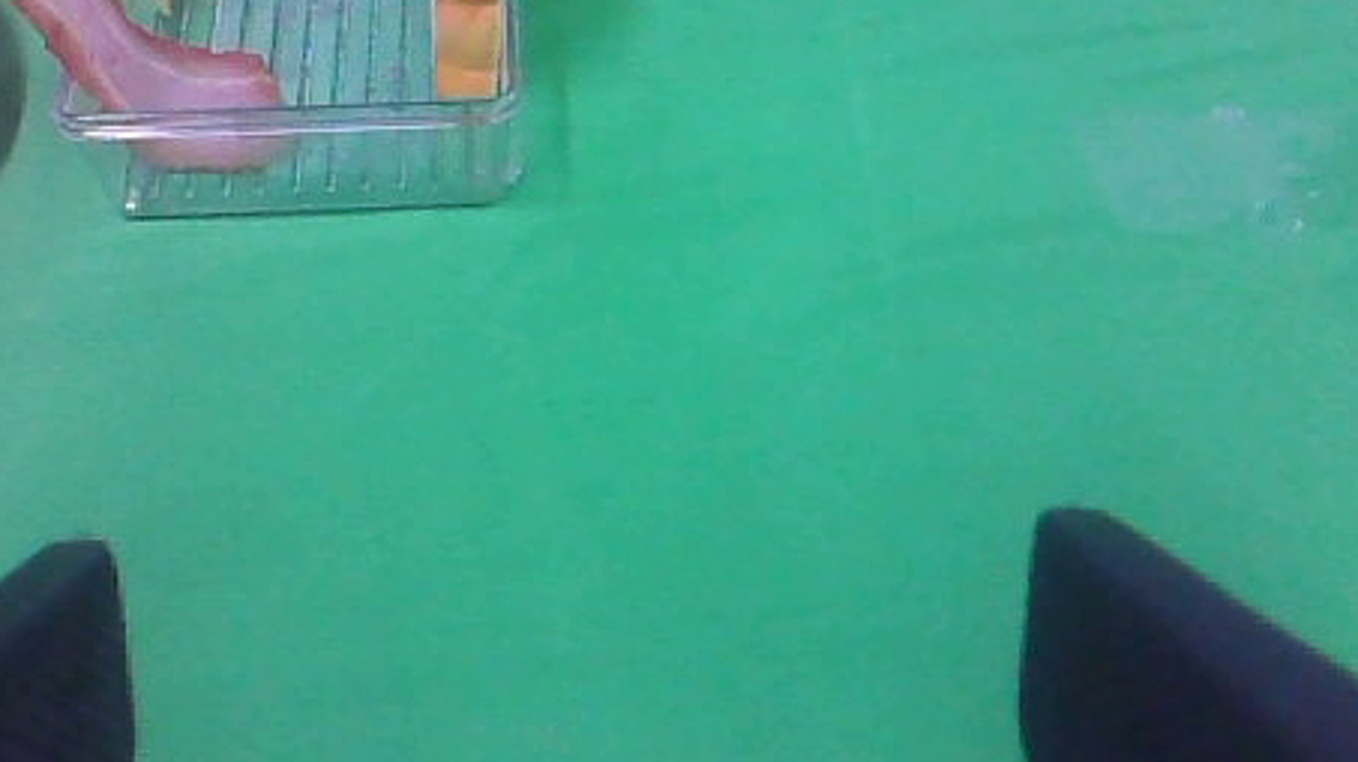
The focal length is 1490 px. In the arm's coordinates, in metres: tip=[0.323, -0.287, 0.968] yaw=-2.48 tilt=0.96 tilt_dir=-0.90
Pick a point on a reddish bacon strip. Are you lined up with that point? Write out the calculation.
Reddish bacon strip: pixel (127, 67)
Where the gripper would land if lowered straight down: below the image
Gap right in the image ≈ -0.124 m
Gap up in the image ≈ 0.252 m
Image right, in the arm's axes = (cos(yaw), sin(yaw)) = (cos(-2.48), sin(-2.48)) = (-0.789, -0.614)
Image up, in the arm's axes = (-sin(yaw), cos(yaw)) = (0.614, -0.789)
Move = gap right × image right + gap up × image up = -0.124 × (-0.789, -0.614) + 0.252 × (0.614, -0.789) = (0.253, -0.123) m
New position = tip + move = (0.323, -0.287) + (0.253, -0.123) = (0.576, -0.410) m
Length of the move = √(0.253² + (-0.123)²) = 0.281 m
Lined up (within 0.02 m)? 0.281 ≥ 0.02, so no
